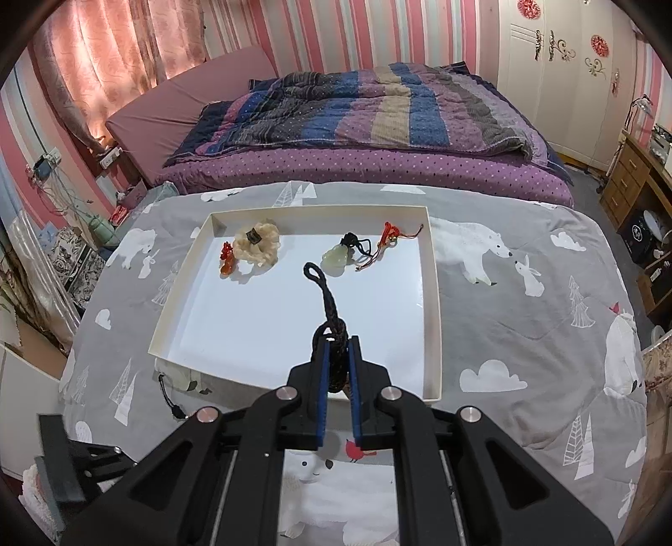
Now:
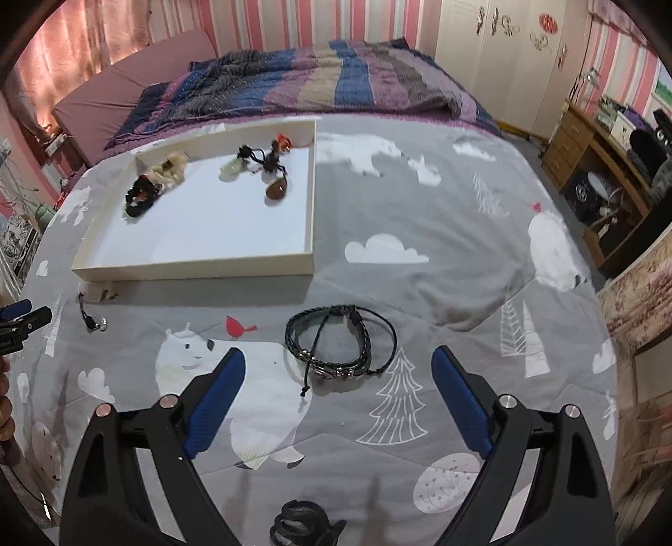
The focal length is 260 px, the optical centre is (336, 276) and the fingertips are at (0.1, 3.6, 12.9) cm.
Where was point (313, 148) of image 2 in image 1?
[429, 247]
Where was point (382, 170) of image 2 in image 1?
[492, 277]
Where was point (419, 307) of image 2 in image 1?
[513, 432]
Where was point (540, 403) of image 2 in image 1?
[579, 496]
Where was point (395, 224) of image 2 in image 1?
[504, 348]
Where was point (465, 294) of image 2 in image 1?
[549, 416]
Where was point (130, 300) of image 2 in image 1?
[228, 402]
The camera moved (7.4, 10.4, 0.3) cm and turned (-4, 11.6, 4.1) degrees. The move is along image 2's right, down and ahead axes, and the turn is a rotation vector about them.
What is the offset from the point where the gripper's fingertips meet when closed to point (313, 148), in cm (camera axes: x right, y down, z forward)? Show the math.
In image 1: (429, 247)
Lens distortion: too large to triangulate
Estimated depth ≈ 30.0 cm
Right of the camera ≈ -2.9 cm
Down from the camera ≈ -16.1 cm
From the fingertips = (right, down, depth) − fingertips = (-2.9, -16.1, 30.0) − (0.1, 3.6, 12.9) = (-3.0, -19.7, 17.1) cm
Would the fingertips close on that exact spot? no
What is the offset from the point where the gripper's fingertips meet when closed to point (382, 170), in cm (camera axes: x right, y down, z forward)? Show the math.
In image 1: (492, 277)
Lens distortion: too large to triangulate
Estimated depth ≈ 30.8 cm
Right of the camera ≈ 5.8 cm
Down from the camera ≈ -13.4 cm
From the fingertips = (right, down, depth) − fingertips = (5.8, -13.4, 30.8) − (0.1, 3.6, 12.9) = (5.7, -17.0, 17.9) cm
Would the fingertips close on that exact spot? no
